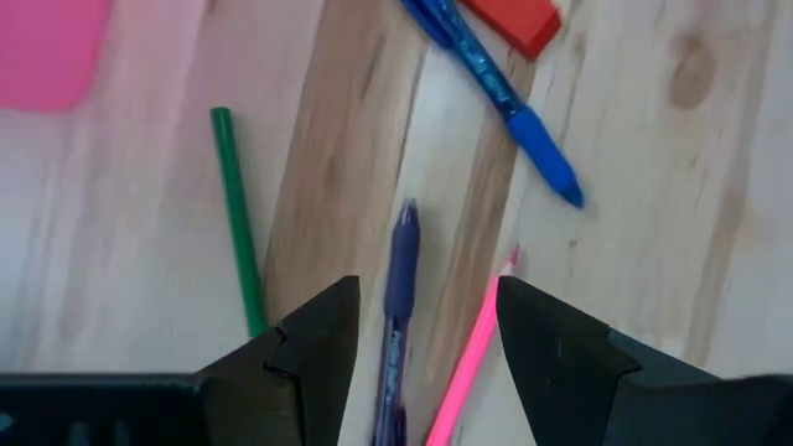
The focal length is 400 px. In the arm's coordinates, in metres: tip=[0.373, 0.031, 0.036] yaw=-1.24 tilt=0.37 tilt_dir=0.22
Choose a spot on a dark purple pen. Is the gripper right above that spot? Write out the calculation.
Dark purple pen: at (397, 315)
Going straight down, the gripper lands at: (420, 277)
Error right in the picture ≈ -0.009 m
Error up in the picture ≈ -0.015 m
Picture right, in the arm's axes = (cos(yaw), sin(yaw)) = (cos(-1.24), sin(-1.24)) = (0.325, -0.946)
Picture up, in the arm's axes = (-sin(yaw), cos(yaw)) = (0.946, 0.325)
Move = error right × picture right + error up × picture up = -0.009 × (0.325, -0.946) + (-0.015) × (0.946, 0.325) = (-0.017, 0.004) m
Target = tip + move = (0.373, 0.031) + (-0.017, 0.004) = (0.356, 0.035) m
Length of the move = √((-0.017)² + 0.004²) = 0.017 m
Lined up (within 0.02 m)? 0.017 < 0.02, so yes
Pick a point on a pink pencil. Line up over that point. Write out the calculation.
Pink pencil: at (477, 353)
Going straight down, the gripper lands at: (420, 277)
Error right in the picture ≈ 0.022 m
Error up in the picture ≈ -0.030 m
Picture right, in the arm's axes = (cos(yaw), sin(yaw)) = (cos(-1.24), sin(-1.24)) = (0.325, -0.946)
Picture up, in the arm's axes = (-sin(yaw), cos(yaw)) = (0.946, 0.325)
Move = error right × picture right + error up × picture up = 0.022 × (0.325, -0.946) + (-0.030) × (0.946, 0.325) = (-0.021, -0.031) m
Target = tip + move = (0.373, 0.031) + (-0.021, -0.031) = (0.352, 0.000) m
Length of the move = √((-0.021)² + (-0.031)²) = 0.037 m
Lined up before moving (within 0.02 m)? 0.037 ≥ 0.02, so no
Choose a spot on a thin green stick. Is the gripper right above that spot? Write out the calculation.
Thin green stick: at (236, 217)
Going straight down, the gripper lands at: (420, 277)
Error right in the picture ≈ -0.071 m
Error up in the picture ≈ 0.023 m
Picture right, in the arm's axes = (cos(yaw), sin(yaw)) = (cos(-1.24), sin(-1.24)) = (0.325, -0.946)
Picture up, in the arm's axes = (-sin(yaw), cos(yaw)) = (0.946, 0.325)
Move = error right × picture right + error up × picture up = -0.071 × (0.325, -0.946) + 0.023 × (0.946, 0.325) = (-0.001, 0.075) m
Target = tip + move = (0.373, 0.031) + (-0.001, 0.075) = (0.372, 0.106) m
Length of the move = √((-0.001)² + 0.075²) = 0.075 m
Lined up (within 0.02 m)? 0.075 ≥ 0.02, so no
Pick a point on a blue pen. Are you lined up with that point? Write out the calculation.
Blue pen: at (497, 92)
Going straight down, the gripper lands at: (420, 277)
Error right in the picture ≈ 0.029 m
Error up in the picture ≈ 0.072 m
Picture right, in the arm's axes = (cos(yaw), sin(yaw)) = (cos(-1.24), sin(-1.24)) = (0.325, -0.946)
Picture up, in the arm's axes = (-sin(yaw), cos(yaw)) = (0.946, 0.325)
Move = error right × picture right + error up × picture up = 0.029 × (0.325, -0.946) + 0.072 × (0.946, 0.325) = (0.078, -0.004) m
Target = tip + move = (0.373, 0.031) + (0.078, -0.004) = (0.451, 0.027) m
Length of the move = √(0.078² + (-0.004)²) = 0.078 m
Lined up (within 0.02 m)? 0.078 ≥ 0.02, so no
